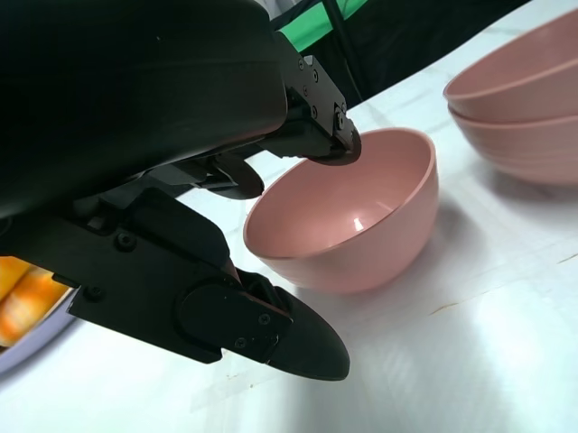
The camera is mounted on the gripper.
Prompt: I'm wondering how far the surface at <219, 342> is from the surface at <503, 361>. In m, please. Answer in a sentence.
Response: The distance of the surface at <503, 361> from the surface at <219, 342> is about 0.115 meters.

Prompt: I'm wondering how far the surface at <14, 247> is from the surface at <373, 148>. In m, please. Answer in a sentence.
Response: The distance of the surface at <373, 148> from the surface at <14, 247> is about 0.206 meters.

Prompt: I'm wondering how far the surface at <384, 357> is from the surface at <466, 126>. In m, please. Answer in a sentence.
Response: The distance of the surface at <466, 126> from the surface at <384, 357> is about 0.123 meters.

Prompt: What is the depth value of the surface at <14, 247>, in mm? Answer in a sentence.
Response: Along the camera's viewing axis, the surface at <14, 247> is 71 millimeters out.

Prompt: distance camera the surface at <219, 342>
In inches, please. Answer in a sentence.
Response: The camera is separated from the surface at <219, 342> by 3.7 inches.

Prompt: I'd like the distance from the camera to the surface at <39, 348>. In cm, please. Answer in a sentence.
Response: The estimated depth of the surface at <39, 348> from the camera is 35.1 centimeters.

